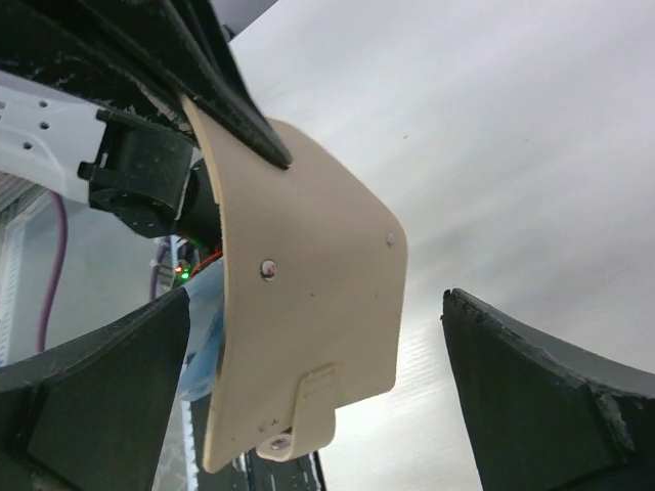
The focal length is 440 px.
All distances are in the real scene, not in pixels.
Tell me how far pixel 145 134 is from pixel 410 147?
0.208m

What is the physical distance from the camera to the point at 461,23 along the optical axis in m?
0.378

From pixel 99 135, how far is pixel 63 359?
28.1 centimetres

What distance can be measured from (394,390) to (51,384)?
259 millimetres

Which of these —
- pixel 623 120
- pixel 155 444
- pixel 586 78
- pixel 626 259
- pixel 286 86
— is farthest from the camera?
pixel 286 86

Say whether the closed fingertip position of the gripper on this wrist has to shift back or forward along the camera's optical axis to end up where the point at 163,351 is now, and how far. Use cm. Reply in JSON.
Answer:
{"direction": "back", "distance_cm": 2.6}

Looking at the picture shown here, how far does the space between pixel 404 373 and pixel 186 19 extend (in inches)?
9.77

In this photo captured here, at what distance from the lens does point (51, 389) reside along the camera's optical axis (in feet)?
0.236

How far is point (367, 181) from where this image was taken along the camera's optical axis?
0.374 meters

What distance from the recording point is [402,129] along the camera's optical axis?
1.226 ft

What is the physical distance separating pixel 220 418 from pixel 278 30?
0.498 metres

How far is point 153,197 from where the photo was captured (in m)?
0.327

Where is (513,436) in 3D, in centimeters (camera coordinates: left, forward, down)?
(-4.0, 9.6, 4.2)

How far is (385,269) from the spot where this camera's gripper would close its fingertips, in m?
0.050

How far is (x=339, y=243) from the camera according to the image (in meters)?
0.165

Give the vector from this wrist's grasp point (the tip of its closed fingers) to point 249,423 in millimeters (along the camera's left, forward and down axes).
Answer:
(21, -9, 40)

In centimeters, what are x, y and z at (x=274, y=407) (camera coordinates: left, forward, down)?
(1.8, 14.8, 5.5)

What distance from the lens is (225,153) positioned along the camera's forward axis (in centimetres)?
13.4

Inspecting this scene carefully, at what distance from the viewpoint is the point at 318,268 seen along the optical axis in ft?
0.513

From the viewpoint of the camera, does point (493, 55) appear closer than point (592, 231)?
No

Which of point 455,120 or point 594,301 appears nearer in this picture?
point 594,301

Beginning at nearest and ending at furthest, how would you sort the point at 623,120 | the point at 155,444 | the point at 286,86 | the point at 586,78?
the point at 155,444
the point at 623,120
the point at 586,78
the point at 286,86

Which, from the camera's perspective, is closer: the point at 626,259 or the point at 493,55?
the point at 626,259

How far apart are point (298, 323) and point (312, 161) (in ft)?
0.222

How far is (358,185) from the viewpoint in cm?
19.6

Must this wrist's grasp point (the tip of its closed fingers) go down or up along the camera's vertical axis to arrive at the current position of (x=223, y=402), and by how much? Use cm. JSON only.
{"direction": "down", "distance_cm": 2.9}

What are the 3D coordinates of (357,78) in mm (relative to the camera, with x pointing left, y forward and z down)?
(-29, 424, -160)
